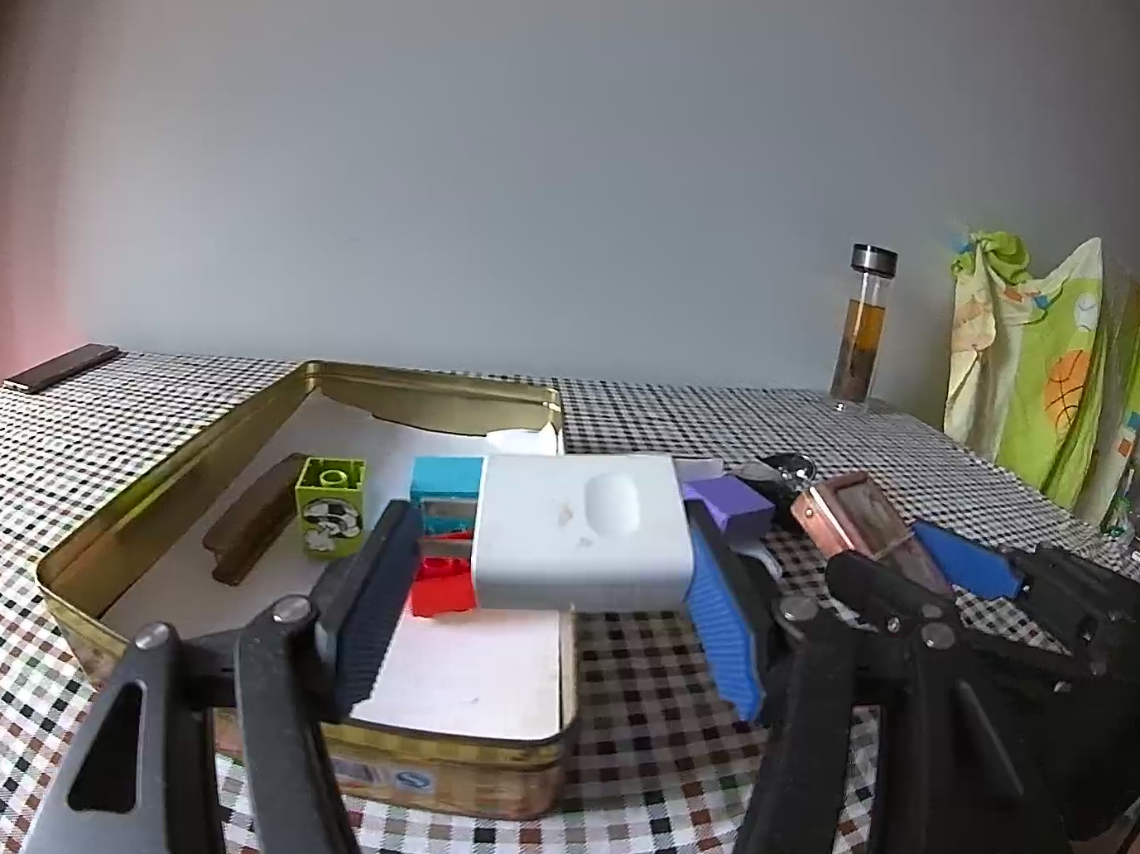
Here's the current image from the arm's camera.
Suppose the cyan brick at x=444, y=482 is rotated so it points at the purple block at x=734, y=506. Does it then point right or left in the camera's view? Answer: right
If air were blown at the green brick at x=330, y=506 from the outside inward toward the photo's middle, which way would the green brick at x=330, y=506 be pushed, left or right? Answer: right
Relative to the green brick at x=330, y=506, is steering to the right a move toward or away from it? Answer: away from
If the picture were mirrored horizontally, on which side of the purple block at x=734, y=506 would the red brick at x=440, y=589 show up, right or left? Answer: right
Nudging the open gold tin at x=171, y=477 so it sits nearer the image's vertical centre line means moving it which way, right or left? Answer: right
